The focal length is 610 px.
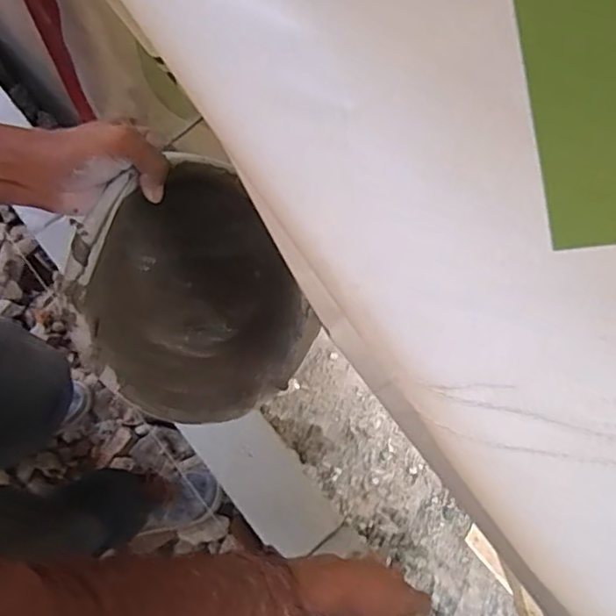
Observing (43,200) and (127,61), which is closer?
(43,200)

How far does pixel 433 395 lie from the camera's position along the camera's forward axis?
0.830 feet

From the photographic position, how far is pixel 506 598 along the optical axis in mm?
1487

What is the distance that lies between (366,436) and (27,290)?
91.8 centimetres

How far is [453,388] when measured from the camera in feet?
0.81

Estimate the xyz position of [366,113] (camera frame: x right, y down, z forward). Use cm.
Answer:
(2.4, -7.8, 24.6)

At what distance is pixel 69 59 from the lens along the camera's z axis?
677 millimetres

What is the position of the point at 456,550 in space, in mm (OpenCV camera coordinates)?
(365, 596, 1498)

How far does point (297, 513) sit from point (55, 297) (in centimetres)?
96.0

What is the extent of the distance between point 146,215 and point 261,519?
401mm

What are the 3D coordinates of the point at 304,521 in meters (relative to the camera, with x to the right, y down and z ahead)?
(-0.004, 0.269, 0.767)

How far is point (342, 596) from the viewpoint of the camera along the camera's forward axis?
1.625 ft

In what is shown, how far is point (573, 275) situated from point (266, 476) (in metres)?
0.64

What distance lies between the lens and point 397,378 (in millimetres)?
271

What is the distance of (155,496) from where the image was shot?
1174 mm

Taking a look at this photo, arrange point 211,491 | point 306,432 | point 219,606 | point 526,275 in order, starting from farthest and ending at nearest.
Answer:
point 306,432, point 211,491, point 219,606, point 526,275

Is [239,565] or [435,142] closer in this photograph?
[435,142]

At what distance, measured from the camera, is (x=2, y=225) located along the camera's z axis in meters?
1.55

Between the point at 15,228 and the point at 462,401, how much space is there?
1537 mm

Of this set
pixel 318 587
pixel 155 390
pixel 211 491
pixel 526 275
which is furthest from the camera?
pixel 211 491

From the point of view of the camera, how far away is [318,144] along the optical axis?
0.26 meters

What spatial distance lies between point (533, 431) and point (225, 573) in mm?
317

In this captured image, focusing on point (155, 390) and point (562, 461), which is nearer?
point (562, 461)
